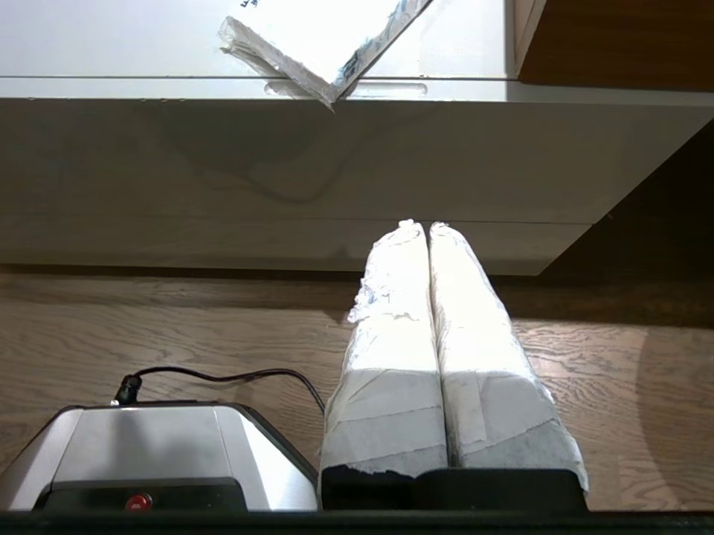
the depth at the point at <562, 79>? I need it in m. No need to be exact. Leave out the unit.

0.34

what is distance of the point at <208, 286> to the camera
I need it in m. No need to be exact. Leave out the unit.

0.96

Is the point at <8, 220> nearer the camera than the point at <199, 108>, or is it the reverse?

point at <199, 108>

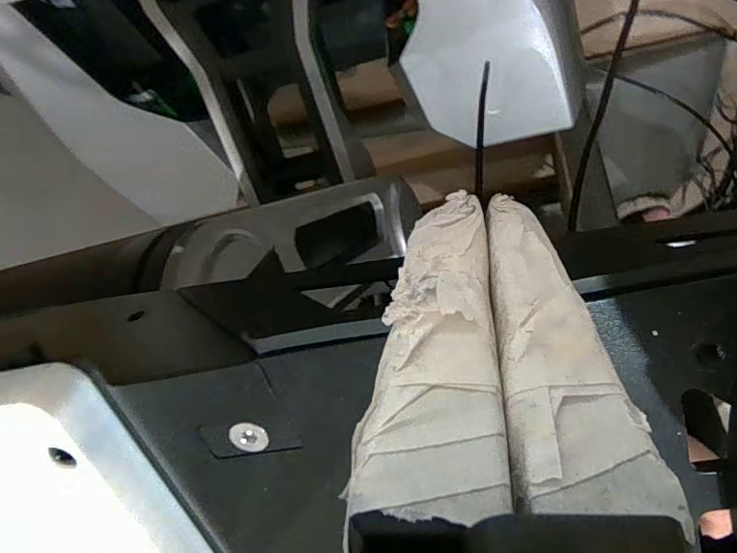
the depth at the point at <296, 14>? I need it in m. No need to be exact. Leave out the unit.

0.55

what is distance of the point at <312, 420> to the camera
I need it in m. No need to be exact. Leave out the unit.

0.19

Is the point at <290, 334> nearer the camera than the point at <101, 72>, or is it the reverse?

point at <290, 334>

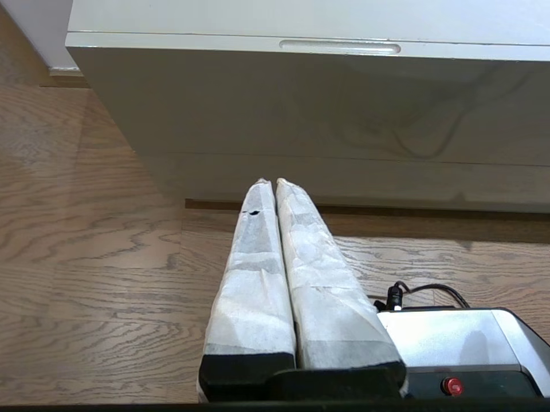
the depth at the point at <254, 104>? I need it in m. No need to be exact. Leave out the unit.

0.47

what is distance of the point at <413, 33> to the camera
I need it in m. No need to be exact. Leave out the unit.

0.40

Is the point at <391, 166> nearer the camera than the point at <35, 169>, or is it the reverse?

point at <391, 166>

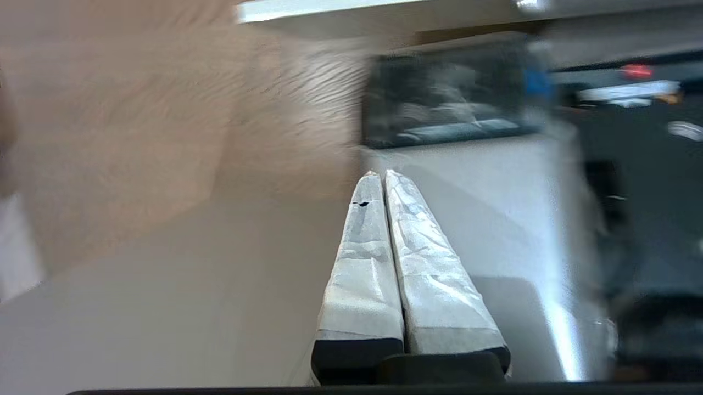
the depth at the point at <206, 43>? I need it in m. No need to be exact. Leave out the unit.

0.84

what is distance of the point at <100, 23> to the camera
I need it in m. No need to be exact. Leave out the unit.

0.89

